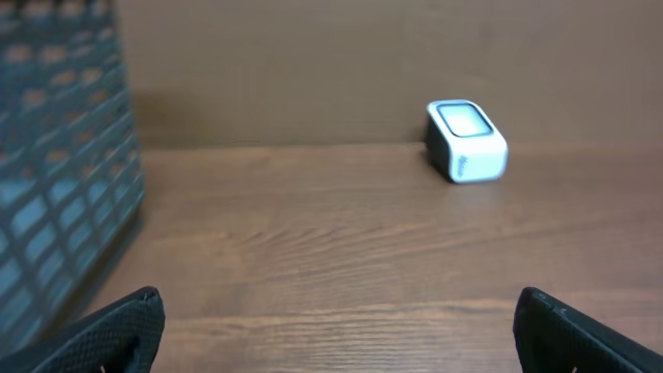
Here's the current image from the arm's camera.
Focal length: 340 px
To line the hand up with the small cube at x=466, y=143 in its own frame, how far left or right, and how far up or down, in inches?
7.5 inches to the right / 3.2 inches down.

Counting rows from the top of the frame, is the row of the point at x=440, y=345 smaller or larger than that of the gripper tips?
Larger.

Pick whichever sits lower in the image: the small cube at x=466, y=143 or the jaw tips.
The jaw tips.

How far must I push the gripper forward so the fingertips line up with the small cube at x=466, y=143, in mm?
386 millimeters.

